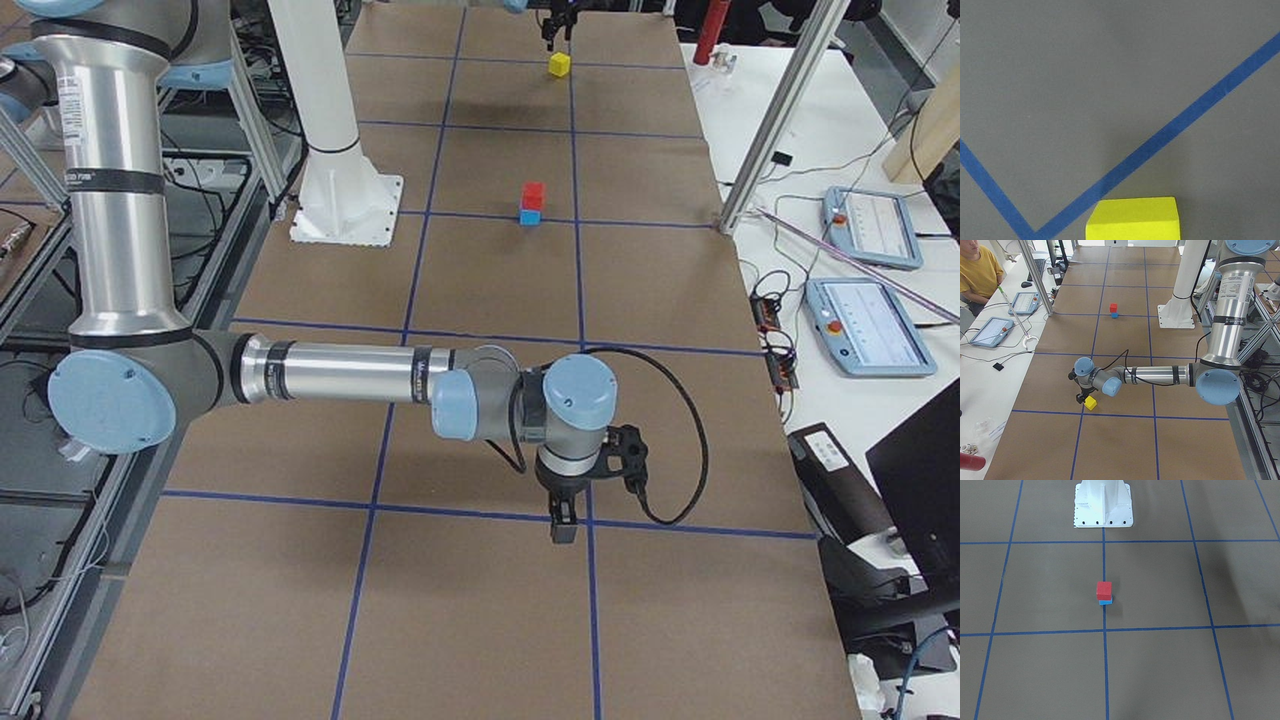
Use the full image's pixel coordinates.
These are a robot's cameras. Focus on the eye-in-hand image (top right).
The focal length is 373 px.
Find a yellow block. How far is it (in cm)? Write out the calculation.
Pixel: (1135, 232)
Edge pixels: (1084, 235), (1180, 232)
Size in the image = sqrt((1180 - 1084)^2 + (235 - 232)^2) = 96 px
Actual size ≈ 5.1 cm
Distance from the camera = focal length * actual size / size in the image = 373 * 5.1 / 96 = 19.8 cm
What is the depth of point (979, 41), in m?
0.252
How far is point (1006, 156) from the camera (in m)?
0.249
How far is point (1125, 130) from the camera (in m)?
0.248
